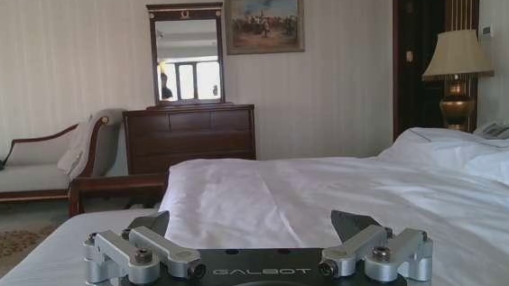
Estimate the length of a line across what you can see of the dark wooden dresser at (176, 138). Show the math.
Real size ≈ 113.3 cm
Edges: (127, 141), (254, 134)
Size in the image = √((254 - 127)² + (141 - 134)²) = 127 px
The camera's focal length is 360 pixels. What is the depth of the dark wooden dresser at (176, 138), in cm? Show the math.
Distance = focal length × real size / size in the image = 360 × 113.3 / 127 = 321.2 cm
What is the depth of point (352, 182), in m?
1.210
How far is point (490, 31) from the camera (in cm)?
247.0
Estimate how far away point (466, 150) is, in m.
1.275
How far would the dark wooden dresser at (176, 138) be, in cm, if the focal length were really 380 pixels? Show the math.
Distance = focal length × real size / size in the image = 380 × 113.3 / 127 = 339.0 cm
